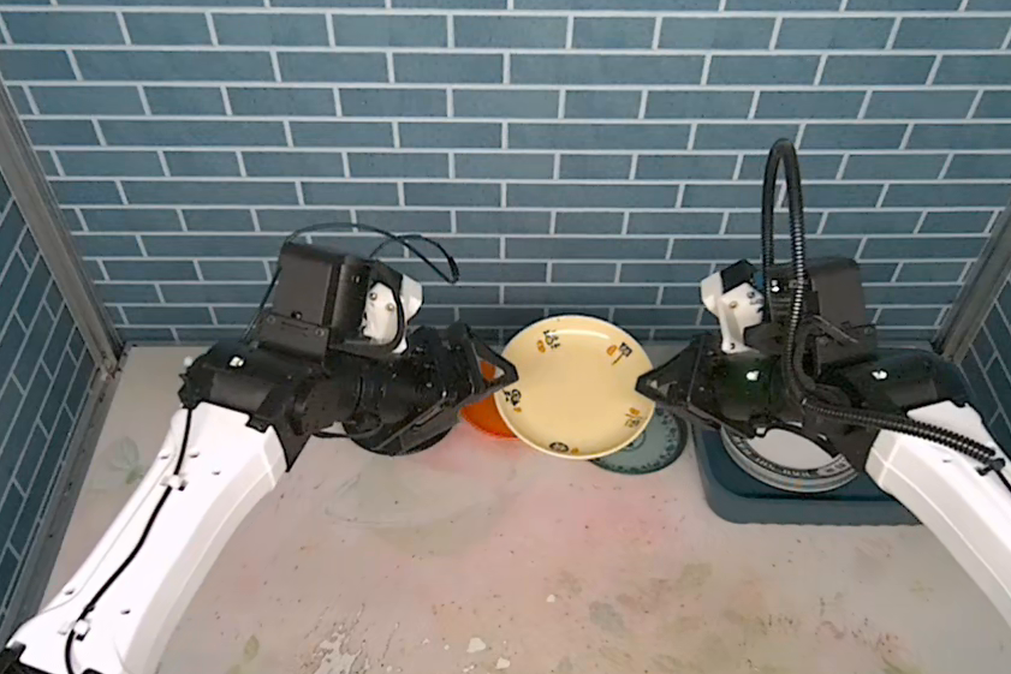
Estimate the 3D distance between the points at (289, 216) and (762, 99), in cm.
58.6
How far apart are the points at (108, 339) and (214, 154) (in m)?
0.356
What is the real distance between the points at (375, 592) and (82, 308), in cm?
59.3
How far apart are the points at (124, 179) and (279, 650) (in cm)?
60.4
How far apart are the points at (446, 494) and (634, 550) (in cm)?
23.8
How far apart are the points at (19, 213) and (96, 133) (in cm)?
14.8
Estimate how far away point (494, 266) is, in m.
1.187
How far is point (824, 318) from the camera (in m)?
0.640
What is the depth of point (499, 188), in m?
1.093
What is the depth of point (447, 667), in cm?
94.3
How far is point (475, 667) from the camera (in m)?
0.938
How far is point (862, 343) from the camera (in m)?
0.649
